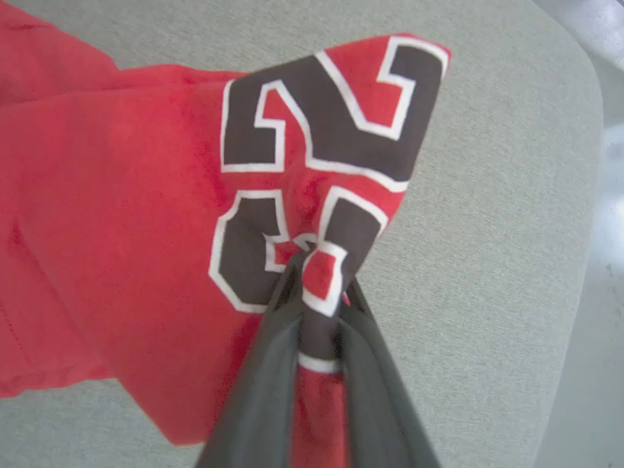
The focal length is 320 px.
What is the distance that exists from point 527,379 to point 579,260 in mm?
123

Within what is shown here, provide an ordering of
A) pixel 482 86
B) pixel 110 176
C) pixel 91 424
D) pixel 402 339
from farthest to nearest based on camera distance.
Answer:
1. pixel 482 86
2. pixel 402 339
3. pixel 91 424
4. pixel 110 176

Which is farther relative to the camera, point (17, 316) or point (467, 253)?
point (467, 253)

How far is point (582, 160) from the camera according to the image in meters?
0.313

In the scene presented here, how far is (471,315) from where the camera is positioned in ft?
0.813

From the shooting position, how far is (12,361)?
0.129 m

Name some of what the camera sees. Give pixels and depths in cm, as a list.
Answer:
- garment (104, 194): 11.8 cm

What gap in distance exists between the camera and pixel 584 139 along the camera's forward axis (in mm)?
317

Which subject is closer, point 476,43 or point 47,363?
point 47,363

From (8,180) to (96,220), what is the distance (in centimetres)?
4.8

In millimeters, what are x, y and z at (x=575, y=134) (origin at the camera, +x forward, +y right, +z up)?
(309, 258, 97)

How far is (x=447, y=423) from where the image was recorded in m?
0.239

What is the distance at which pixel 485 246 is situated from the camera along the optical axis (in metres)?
0.252

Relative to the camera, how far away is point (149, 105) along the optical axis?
4.81 inches

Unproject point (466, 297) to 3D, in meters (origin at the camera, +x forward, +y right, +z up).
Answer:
(0.246, 0.118, -0.048)

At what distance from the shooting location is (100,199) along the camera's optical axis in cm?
11.8

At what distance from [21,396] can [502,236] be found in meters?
0.335

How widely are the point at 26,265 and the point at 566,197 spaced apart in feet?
1.291
